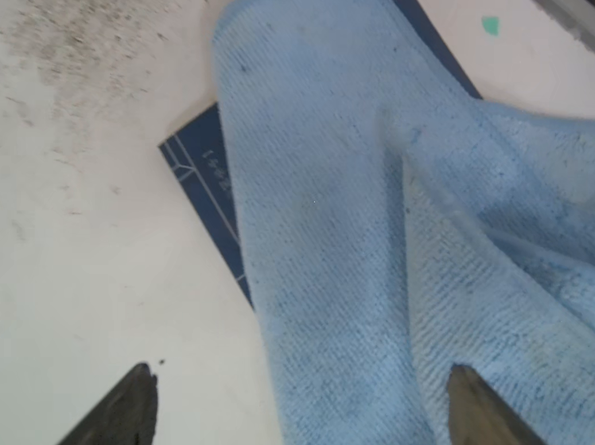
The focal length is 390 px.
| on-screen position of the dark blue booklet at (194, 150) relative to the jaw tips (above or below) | above |
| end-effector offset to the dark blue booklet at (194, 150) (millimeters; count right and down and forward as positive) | (-47, -14, 100) |
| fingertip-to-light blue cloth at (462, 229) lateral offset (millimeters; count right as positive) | 61 |
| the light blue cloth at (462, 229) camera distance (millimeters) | 142 |
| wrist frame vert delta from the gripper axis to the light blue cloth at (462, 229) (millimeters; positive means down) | -5 |
